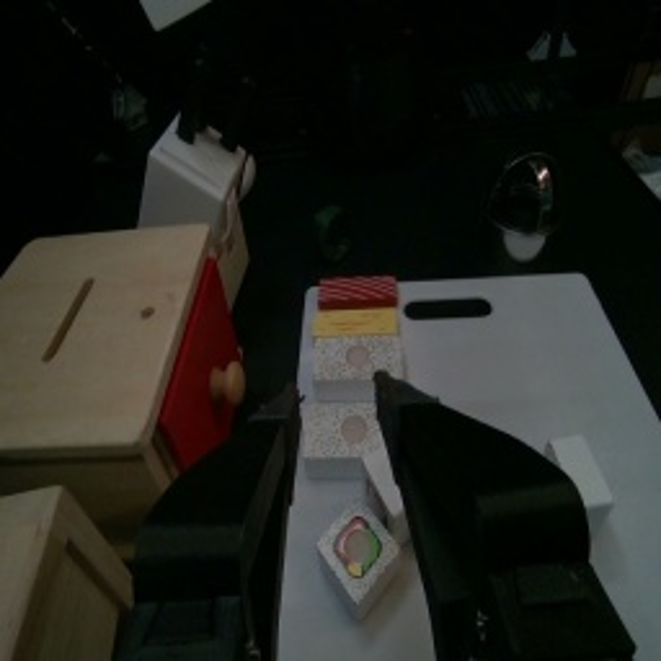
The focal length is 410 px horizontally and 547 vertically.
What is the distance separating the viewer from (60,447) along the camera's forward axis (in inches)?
7.75

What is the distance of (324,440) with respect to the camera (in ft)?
0.895

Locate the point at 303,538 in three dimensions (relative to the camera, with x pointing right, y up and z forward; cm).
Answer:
(-1.8, -9.8, 25.8)

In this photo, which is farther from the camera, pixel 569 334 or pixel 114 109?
pixel 114 109

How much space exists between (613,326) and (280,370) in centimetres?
27.8

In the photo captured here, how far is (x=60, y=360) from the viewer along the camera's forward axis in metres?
0.229

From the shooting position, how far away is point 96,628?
0.174 m

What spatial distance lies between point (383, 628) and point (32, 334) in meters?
0.246

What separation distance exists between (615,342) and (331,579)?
0.264 m

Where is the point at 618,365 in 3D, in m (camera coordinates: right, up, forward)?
(0.220, -0.018, 0.308)

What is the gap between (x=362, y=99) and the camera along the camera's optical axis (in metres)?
0.494

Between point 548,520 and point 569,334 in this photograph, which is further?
point 569,334

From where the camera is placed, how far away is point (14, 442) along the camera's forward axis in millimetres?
200

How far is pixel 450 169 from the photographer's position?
1.634 ft

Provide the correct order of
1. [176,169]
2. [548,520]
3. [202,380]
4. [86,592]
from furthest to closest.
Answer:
[176,169] → [202,380] → [86,592] → [548,520]

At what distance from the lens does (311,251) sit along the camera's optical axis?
432mm

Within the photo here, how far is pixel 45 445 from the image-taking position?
0.647ft

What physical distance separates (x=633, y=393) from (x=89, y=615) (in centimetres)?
35.1

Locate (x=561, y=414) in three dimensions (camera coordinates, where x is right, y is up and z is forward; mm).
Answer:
(165, -44, 289)

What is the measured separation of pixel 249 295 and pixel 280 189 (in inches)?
6.09

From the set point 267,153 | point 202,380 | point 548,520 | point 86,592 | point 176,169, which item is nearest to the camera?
point 548,520

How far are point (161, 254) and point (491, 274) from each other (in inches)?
11.33

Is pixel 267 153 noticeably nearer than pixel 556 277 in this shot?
No
